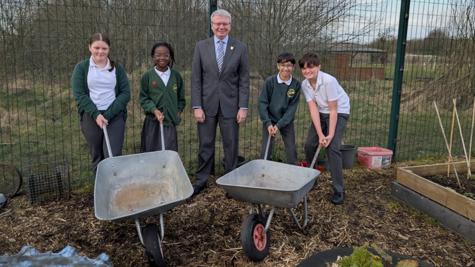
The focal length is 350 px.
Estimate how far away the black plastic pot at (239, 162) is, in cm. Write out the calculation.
Endpoints: (220, 163), (247, 160)
Physical size ≈ 34.2 cm
Apparent size = √((247 − 220)² + (163 − 160)²) = 27 px
Depth = focal length × physical size ÷ apparent size = 350 × 34.2 ÷ 27 = 443.3 cm
